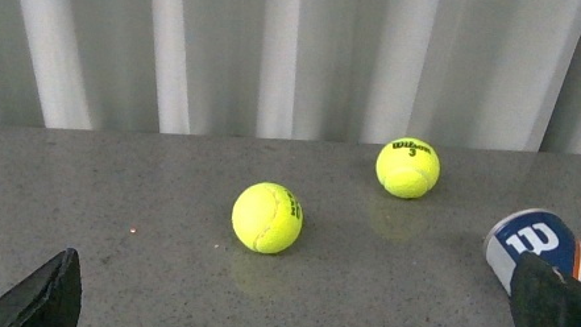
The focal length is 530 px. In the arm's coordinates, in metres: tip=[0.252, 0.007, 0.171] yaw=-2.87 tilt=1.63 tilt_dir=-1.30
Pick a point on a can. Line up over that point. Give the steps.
Can: pixel (538, 232)
Where the gripper would land: below the picture
Error right in the picture ≈ 0.236 m
Error up in the picture ≈ 0.273 m
Picture right, in the arm's axes = (cos(yaw), sin(yaw)) = (cos(-2.87), sin(-2.87)) = (-0.963, -0.268)
Picture up, in the arm's axes = (-sin(yaw), cos(yaw)) = (0.268, -0.963)
Move = error right * picture right + error up * picture up = 0.236 * (-0.963, -0.268) + 0.273 * (0.268, -0.963) = (-0.154, -0.326) m
Goal = tip + move = (0.252, 0.007) + (-0.154, -0.326) = (0.098, -0.319) m
Length of the move = sqrt((-0.154)^2 + (-0.326)^2) = 0.361 m
Lined up before moving (within 0.02 m)? 0.361 >= 0.02, so no
